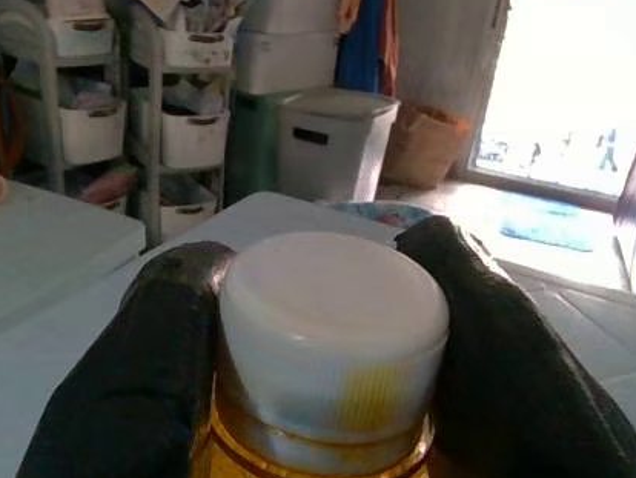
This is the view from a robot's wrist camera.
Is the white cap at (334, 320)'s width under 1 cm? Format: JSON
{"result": false}
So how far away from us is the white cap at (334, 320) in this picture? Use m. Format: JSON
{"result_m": 0.067}
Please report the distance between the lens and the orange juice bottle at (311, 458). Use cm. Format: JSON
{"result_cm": 7.1}
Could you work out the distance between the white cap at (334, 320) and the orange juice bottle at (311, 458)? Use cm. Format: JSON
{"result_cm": 1.7}
